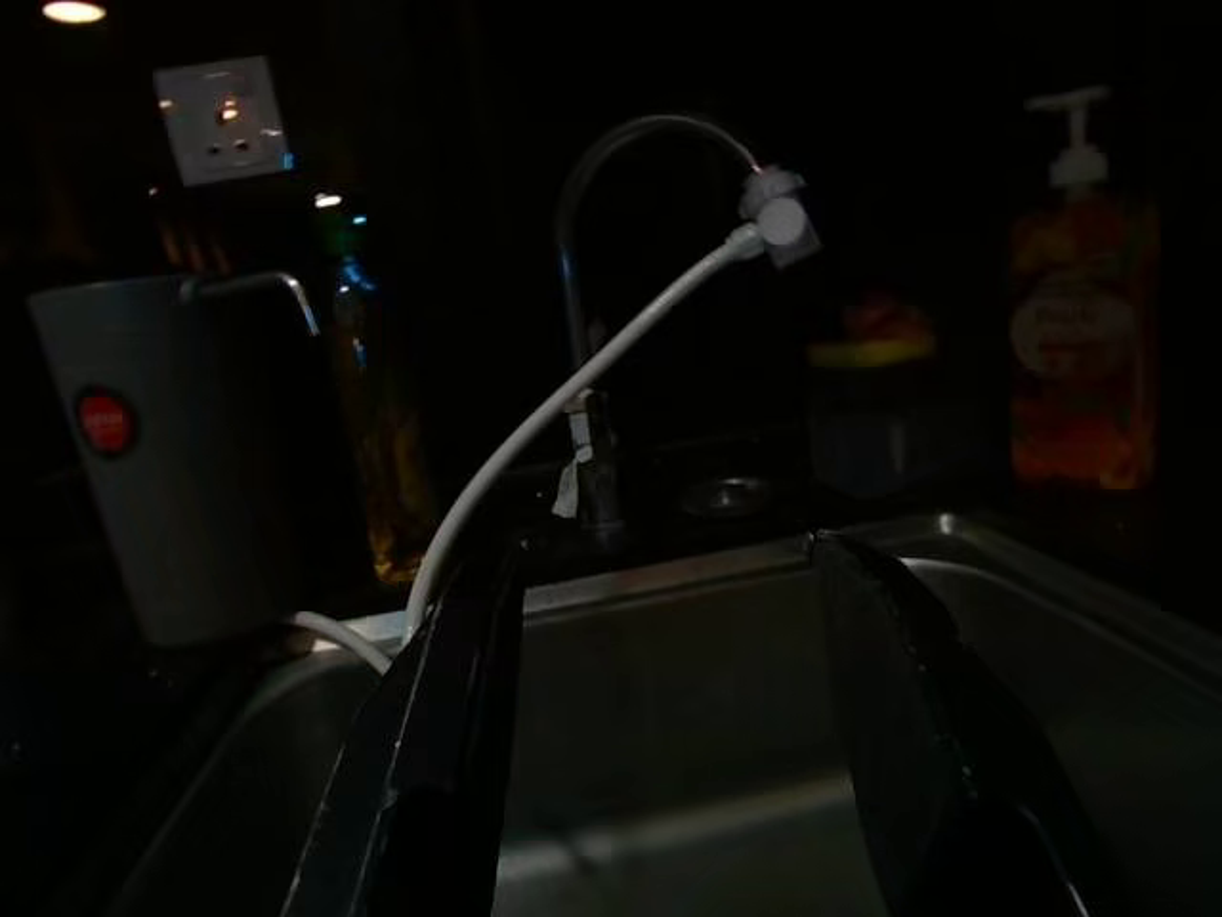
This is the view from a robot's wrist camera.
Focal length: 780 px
the faucet located at (592, 476) distance to camera:
58.3 centimeters
the wall socket_width:
8.2 centimeters
depth at the basin:
59.3 centimeters
the white hose located at (745, 243) distance to camera:
48.6 centimeters
